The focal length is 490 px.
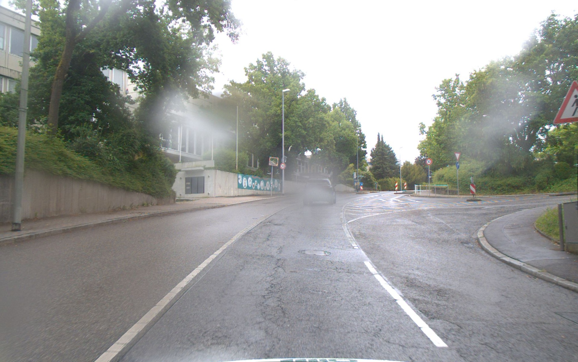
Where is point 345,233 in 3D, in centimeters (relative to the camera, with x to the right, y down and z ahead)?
(157, 161, 1471)

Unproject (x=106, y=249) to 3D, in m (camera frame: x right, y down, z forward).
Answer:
(-3.98, 1.45, 10.32)

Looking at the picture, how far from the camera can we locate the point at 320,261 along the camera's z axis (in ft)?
31.5

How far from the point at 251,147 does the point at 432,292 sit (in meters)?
48.7

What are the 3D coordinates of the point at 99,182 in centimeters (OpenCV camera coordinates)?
(-778, 15, 1946)

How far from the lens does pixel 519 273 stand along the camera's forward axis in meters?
9.12

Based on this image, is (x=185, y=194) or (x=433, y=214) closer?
(x=433, y=214)

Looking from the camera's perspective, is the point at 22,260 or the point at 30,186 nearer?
the point at 22,260

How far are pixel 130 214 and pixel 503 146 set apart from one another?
32.7m

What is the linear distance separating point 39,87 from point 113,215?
8221 mm

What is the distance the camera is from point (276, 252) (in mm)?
10506

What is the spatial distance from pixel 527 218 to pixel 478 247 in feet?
13.4

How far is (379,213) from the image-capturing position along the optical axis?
21.9m

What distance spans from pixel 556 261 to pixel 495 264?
3.74 ft

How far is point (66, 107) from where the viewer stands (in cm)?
2204

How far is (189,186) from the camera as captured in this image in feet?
151

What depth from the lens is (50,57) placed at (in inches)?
857

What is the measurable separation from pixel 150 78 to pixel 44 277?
59.9 ft

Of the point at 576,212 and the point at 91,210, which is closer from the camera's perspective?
the point at 576,212

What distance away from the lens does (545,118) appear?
38853 millimetres

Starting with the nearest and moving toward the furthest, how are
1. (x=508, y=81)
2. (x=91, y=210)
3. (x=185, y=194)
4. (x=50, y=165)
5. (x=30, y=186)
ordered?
(x=30, y=186) < (x=50, y=165) < (x=91, y=210) < (x=508, y=81) < (x=185, y=194)

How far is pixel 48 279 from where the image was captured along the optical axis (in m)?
7.48

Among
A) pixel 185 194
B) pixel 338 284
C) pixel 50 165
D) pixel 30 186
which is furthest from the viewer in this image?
pixel 185 194
